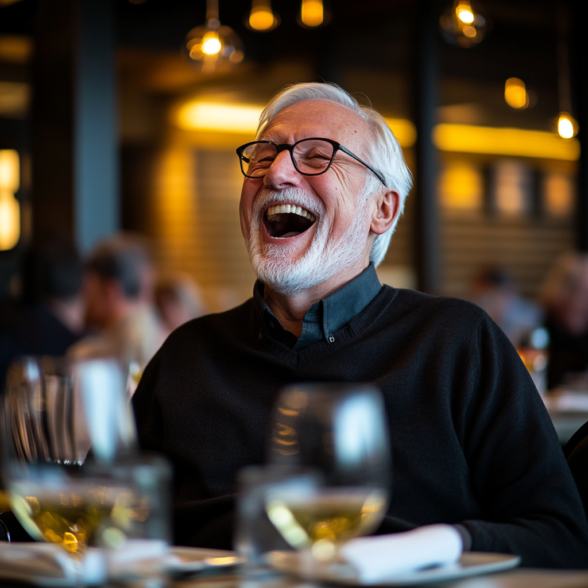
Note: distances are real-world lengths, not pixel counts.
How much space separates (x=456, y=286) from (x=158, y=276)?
3043 mm

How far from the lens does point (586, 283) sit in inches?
193

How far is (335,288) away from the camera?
1.67 meters

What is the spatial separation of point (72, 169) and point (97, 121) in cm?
34

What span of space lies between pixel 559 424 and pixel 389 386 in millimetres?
1342

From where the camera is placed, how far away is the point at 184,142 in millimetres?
8461

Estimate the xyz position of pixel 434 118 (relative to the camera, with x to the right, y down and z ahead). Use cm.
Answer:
(104, -129, 612)

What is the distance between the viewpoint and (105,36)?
17.1 feet

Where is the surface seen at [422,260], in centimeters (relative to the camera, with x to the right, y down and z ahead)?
(94, -24, 610)

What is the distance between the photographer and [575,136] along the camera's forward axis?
549 centimetres

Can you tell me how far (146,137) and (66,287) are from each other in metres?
4.76

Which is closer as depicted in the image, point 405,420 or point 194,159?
point 405,420

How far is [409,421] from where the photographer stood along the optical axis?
1.37 m

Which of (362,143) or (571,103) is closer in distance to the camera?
(362,143)

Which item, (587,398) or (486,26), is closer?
(587,398)

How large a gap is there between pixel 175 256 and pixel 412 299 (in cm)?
702

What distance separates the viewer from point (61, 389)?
97 centimetres

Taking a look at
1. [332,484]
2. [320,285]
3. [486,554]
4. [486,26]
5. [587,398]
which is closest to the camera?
[332,484]

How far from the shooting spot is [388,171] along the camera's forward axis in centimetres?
174

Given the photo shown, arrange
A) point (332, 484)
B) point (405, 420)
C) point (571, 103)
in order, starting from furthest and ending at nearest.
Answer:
1. point (571, 103)
2. point (405, 420)
3. point (332, 484)

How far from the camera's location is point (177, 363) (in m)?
1.62

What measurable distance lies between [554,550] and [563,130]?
13.7ft

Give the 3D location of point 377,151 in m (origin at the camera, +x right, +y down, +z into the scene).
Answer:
(0.17, -0.29, 1.71)
